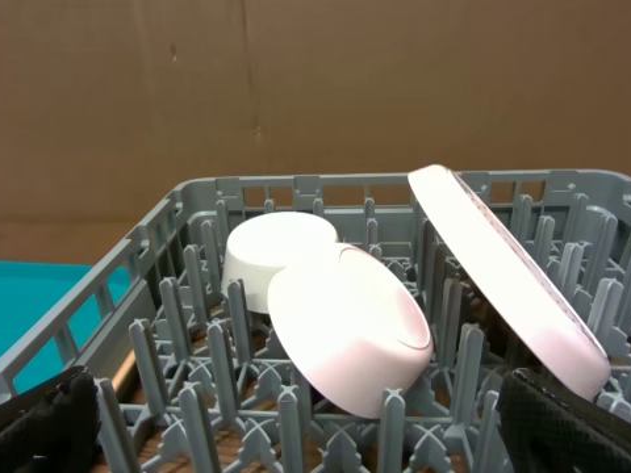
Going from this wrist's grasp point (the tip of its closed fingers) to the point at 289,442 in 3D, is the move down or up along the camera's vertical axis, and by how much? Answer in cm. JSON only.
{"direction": "down", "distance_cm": 7.5}

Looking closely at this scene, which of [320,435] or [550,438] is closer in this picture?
[550,438]

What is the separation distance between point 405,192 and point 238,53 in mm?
280

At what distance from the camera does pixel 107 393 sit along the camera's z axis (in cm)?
22.6

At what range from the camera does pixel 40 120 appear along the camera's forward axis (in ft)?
1.992

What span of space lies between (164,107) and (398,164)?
334mm

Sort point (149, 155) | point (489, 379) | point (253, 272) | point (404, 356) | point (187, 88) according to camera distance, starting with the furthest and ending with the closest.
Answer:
point (149, 155) → point (187, 88) → point (253, 272) → point (489, 379) → point (404, 356)

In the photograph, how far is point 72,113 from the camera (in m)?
0.598

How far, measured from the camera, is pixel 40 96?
59.2 cm

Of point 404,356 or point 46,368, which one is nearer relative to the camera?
point 404,356

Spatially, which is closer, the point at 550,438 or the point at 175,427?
the point at 550,438

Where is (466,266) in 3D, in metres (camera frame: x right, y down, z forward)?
(0.078, 0.015, 0.226)

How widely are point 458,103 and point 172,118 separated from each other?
15.14 inches

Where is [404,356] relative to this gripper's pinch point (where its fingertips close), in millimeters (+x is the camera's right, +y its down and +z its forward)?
(55, 35, 153)

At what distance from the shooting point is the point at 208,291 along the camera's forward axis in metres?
0.429

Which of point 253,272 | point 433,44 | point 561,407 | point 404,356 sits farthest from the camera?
point 433,44

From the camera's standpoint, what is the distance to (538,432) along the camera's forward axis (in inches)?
3.26

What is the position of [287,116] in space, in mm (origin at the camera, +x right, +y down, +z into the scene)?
(-39, -163, 576)

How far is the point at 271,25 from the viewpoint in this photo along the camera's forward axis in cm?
53.0

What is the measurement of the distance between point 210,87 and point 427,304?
0.400m

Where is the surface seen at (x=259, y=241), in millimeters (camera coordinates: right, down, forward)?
(-48, 4, 366)

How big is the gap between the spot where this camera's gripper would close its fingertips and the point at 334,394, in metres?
0.158

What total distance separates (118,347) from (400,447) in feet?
0.753

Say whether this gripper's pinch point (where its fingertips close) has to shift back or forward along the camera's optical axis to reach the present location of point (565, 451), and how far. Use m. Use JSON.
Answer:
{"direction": "back", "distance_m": 0.020}

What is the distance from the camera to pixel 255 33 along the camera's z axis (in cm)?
53.5

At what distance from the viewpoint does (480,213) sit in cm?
24.4

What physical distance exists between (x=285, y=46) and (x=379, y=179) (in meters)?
0.214
